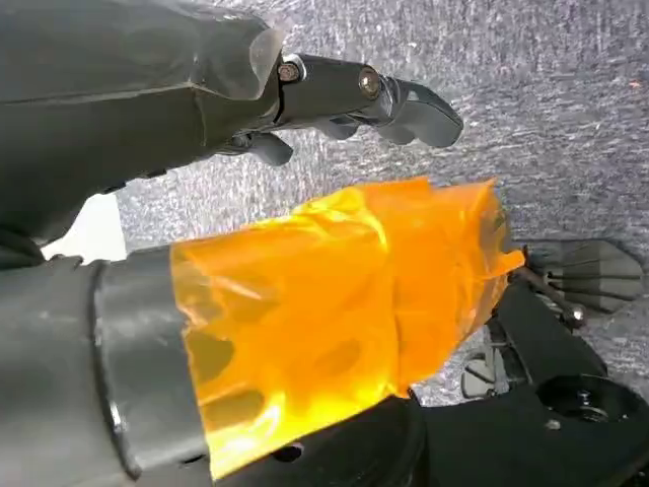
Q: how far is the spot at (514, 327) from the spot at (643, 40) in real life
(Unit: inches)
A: 14.3 in
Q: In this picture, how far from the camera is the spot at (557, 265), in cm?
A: 53.3 cm
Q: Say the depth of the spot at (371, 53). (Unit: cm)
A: 65.6 cm
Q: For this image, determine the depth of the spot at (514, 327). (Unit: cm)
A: 33.7 cm
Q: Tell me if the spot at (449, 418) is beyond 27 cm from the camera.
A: No
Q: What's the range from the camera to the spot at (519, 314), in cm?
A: 36.2 cm
